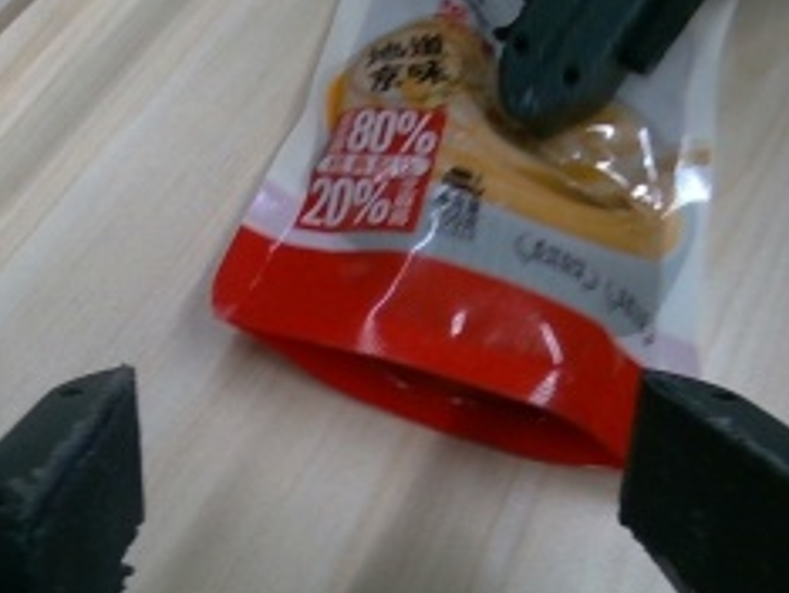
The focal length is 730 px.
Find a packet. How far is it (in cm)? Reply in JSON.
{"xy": [460, 261], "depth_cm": 12.5}
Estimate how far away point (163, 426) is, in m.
0.132
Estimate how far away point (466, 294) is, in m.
0.123
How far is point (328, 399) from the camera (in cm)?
13.8
